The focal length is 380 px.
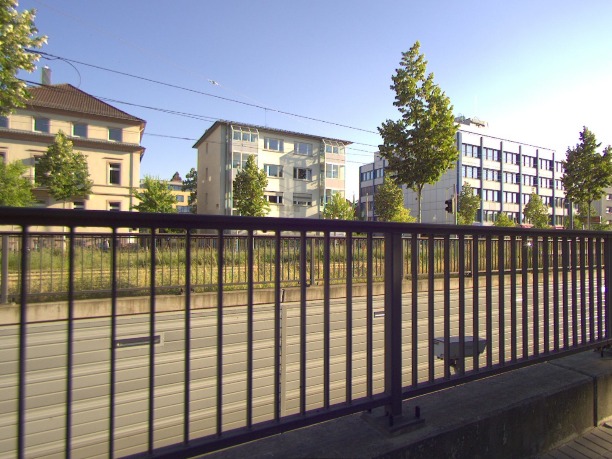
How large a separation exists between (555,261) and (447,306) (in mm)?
6972

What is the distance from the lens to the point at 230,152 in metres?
40.7

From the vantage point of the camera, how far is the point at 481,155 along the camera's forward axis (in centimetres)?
6169

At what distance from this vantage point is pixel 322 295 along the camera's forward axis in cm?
762

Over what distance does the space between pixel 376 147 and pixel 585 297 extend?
881 cm

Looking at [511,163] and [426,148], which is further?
[511,163]

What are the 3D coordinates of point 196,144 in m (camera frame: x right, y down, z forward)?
(-14.79, -11.04, 51.76)

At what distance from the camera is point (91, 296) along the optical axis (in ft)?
19.7

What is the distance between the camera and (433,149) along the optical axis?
997cm

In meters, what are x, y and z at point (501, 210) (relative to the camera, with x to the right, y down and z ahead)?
(30.01, -2.85, 56.38)

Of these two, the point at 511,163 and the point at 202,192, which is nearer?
the point at 202,192

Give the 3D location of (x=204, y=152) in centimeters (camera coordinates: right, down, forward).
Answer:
(-1265, -921, 4762)

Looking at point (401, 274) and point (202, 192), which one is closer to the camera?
point (401, 274)

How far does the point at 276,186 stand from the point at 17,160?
23.7 meters

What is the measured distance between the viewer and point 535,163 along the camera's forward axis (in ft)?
221

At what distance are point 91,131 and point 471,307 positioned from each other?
37299 mm

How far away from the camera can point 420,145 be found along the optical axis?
1110 cm

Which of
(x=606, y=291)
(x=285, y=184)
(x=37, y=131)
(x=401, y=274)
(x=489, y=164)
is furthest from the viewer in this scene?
(x=489, y=164)

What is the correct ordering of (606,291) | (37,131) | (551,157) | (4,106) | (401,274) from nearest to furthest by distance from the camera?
(606,291)
(4,106)
(401,274)
(37,131)
(551,157)

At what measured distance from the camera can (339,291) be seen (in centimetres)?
794

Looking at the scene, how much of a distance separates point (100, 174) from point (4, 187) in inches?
357

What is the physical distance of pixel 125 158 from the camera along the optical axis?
37326 millimetres

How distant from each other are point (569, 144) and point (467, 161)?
152 ft
